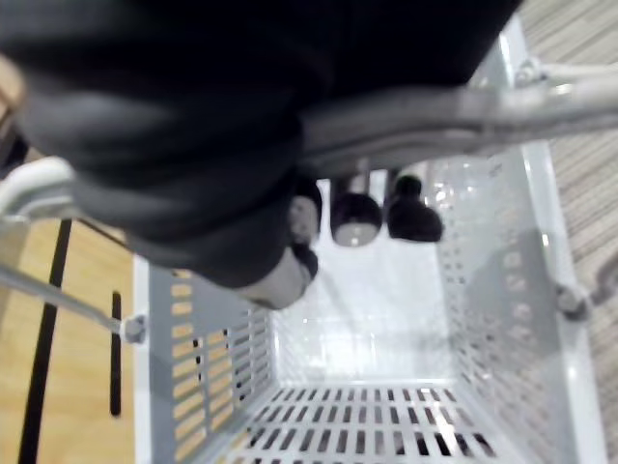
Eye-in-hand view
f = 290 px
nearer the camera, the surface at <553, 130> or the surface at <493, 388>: surface at <553, 130>
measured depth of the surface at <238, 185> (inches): 2.2
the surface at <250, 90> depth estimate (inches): 1.9
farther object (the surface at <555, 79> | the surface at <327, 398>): surface at <327, 398>
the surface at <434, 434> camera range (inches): 9.0
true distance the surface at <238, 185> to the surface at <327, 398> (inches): 12.1
